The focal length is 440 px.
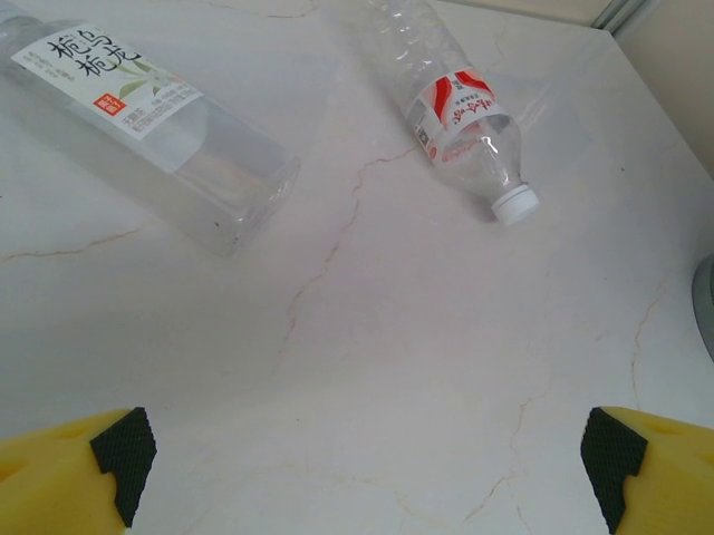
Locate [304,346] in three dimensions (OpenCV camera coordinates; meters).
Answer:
(-0.032, 0.047, 0.260)

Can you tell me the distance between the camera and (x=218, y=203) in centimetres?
23.3

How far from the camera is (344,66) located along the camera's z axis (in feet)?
1.27

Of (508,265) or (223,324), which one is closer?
(223,324)

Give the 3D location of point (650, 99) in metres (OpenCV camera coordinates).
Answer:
(0.386, -0.220, 0.571)

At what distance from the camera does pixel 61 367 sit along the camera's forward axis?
21.3cm

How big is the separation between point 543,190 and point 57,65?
0.38 m

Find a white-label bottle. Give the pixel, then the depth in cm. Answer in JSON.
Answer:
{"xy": [157, 123], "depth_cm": 23.5}

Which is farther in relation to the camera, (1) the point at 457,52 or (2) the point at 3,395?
(1) the point at 457,52

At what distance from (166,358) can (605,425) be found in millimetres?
210

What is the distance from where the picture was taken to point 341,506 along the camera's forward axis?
22.7 centimetres

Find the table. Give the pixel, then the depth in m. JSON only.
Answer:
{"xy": [391, 334], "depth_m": 0.283}

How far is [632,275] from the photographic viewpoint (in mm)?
392

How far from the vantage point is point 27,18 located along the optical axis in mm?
248

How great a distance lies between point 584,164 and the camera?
1.468 ft

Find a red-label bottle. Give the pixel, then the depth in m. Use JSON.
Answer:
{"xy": [464, 112], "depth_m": 0.321}

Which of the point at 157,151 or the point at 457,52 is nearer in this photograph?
the point at 157,151

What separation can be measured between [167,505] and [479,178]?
0.29 metres

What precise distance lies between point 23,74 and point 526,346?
34.9 cm

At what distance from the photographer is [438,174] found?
1.197 feet
